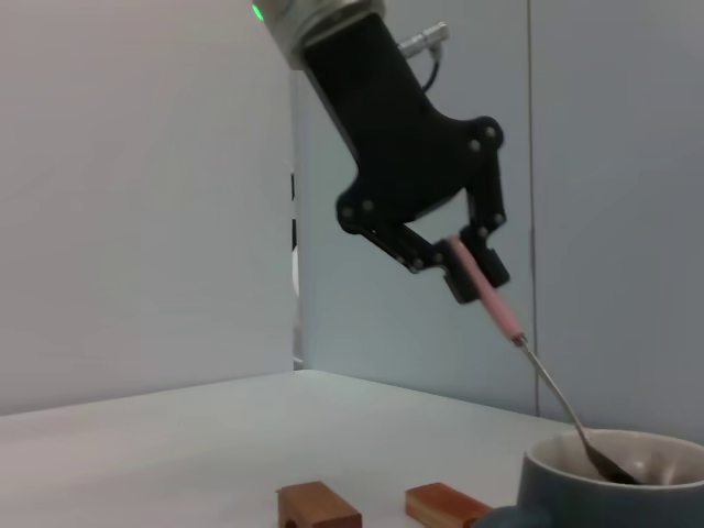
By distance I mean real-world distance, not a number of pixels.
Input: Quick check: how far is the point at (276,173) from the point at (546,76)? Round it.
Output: Best guess: 43 centimeters.
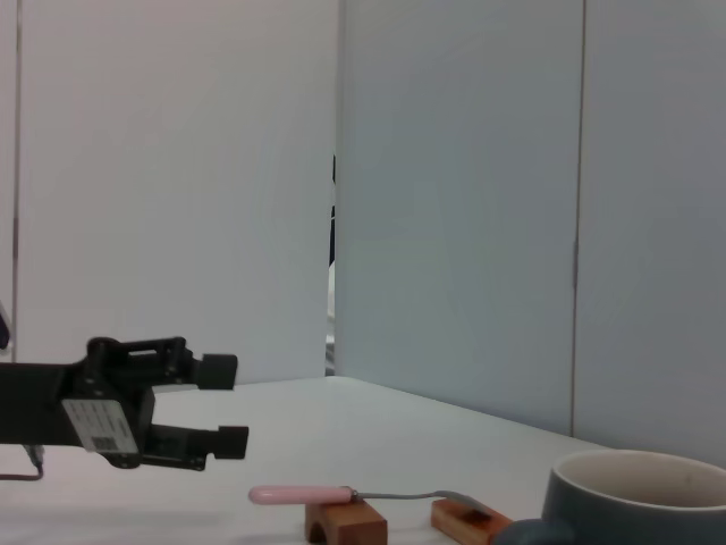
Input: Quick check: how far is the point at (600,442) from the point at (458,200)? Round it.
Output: Best guess: 32 centimeters.
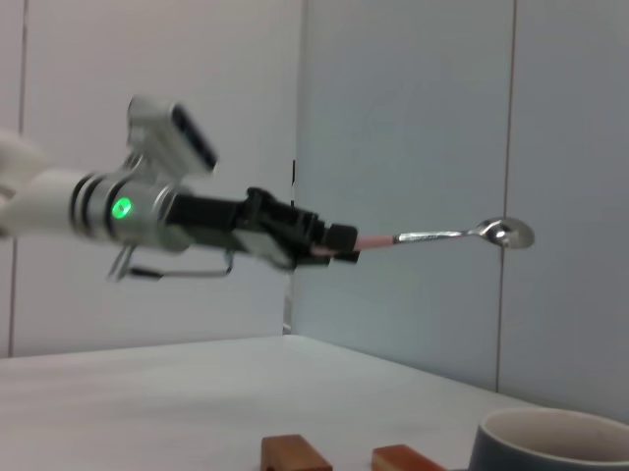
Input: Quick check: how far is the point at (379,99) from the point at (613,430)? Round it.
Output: Best guess: 66 centimeters.
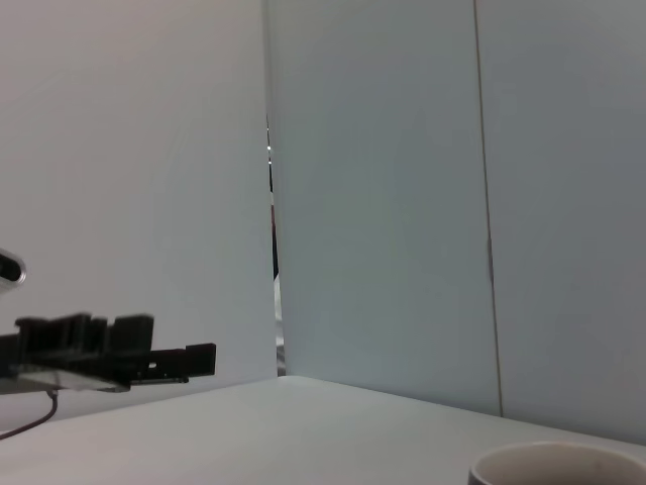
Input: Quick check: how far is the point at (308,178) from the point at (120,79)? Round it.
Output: Best guess: 30 centimeters.
